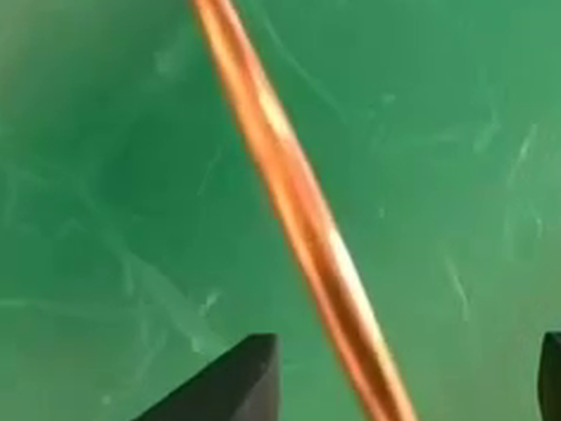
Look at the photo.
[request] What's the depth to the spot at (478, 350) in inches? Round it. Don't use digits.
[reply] seven inches
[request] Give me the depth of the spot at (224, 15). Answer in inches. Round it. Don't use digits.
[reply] six inches
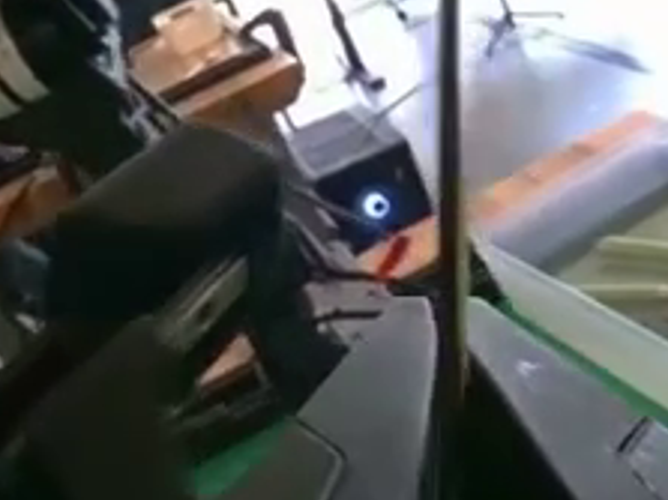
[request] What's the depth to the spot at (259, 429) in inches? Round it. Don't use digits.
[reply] thirty inches
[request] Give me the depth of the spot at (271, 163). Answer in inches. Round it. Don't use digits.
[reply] seven inches
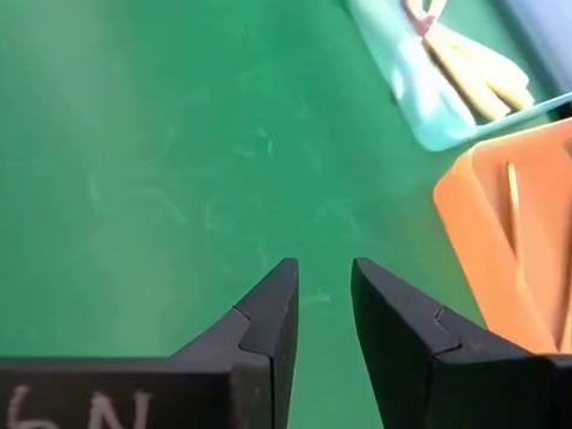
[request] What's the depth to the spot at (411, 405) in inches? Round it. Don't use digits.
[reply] three inches
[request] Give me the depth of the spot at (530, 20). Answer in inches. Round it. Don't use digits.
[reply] fifteen inches
